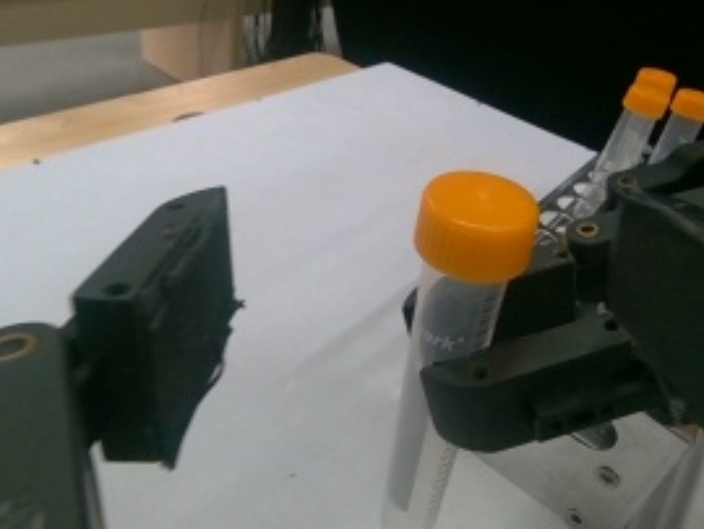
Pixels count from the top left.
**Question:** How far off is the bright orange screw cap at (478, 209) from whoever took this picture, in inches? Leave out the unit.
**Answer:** 3.7

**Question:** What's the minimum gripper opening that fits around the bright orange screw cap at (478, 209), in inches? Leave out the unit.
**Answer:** 0.8

